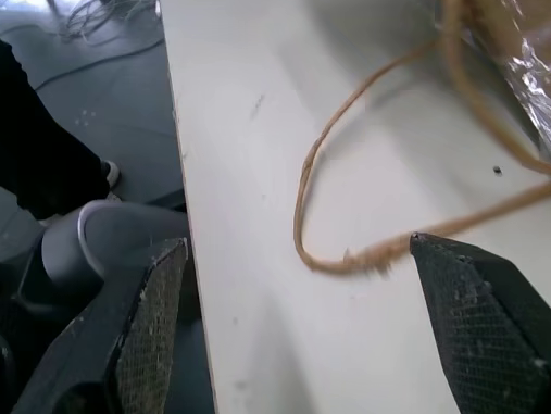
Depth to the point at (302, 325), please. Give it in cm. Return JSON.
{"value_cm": 15.3}

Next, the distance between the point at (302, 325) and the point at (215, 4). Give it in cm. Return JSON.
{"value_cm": 20.5}

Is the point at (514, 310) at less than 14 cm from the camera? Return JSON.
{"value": true}

